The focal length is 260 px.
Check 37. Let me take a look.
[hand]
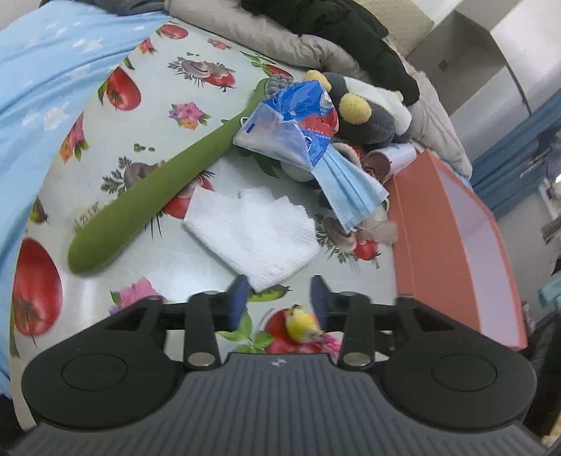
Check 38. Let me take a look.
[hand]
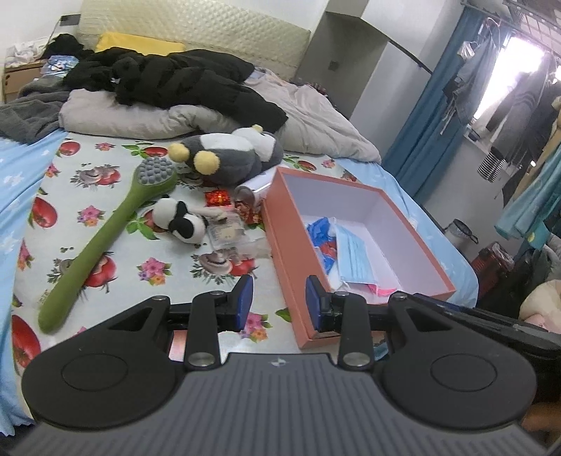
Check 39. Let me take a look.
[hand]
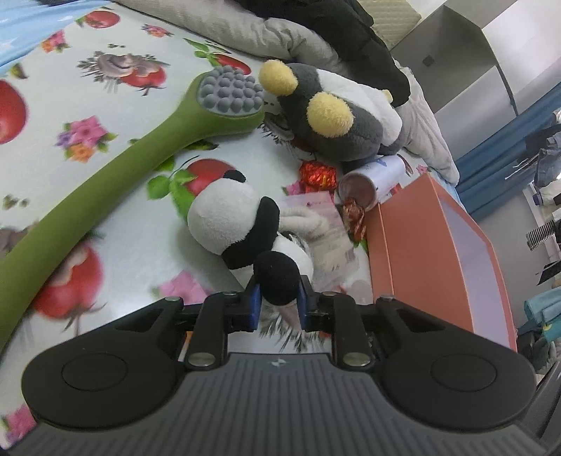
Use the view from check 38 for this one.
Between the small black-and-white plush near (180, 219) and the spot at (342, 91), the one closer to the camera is the small black-and-white plush near (180, 219).
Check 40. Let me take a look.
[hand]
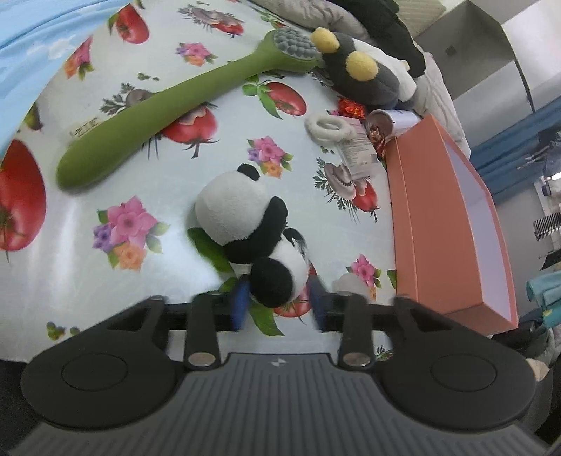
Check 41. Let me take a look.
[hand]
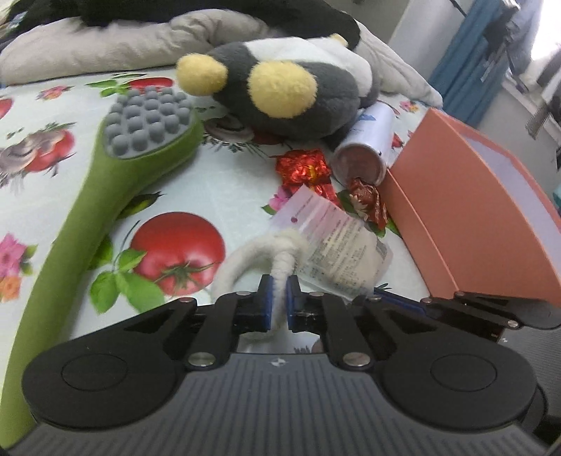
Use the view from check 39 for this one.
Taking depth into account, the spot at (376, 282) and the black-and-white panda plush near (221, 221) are 23.4 cm apart.
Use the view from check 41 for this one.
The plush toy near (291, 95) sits 19.2 cm from the camera.
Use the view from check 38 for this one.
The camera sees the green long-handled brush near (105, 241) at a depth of 36.8 cm.
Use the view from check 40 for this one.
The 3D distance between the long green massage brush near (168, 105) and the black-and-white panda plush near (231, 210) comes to 12.6 cm.
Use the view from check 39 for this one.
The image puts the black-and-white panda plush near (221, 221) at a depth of 16.7 cm.
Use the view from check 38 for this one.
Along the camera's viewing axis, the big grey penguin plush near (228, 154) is 55.2 cm out.
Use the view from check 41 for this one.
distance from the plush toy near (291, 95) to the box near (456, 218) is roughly 17.9 cm
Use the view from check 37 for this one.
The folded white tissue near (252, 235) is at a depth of 27.6 cm.
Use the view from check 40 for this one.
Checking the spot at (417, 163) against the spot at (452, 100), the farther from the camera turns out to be the spot at (452, 100).
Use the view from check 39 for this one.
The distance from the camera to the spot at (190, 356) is 6.0 cm.
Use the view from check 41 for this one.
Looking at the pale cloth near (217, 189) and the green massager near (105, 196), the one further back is the pale cloth.
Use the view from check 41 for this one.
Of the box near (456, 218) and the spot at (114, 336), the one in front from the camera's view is the spot at (114, 336).
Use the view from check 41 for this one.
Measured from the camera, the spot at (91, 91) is 24.9 cm away.
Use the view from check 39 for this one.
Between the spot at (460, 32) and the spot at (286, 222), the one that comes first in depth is the spot at (286, 222).
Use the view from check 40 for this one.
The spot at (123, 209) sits 17.9 cm from the camera.
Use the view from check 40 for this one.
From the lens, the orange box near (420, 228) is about 33.2 cm away.
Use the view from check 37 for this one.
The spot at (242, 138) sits 29.9 cm from the camera.
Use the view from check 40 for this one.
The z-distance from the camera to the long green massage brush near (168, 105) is 21.0 cm.
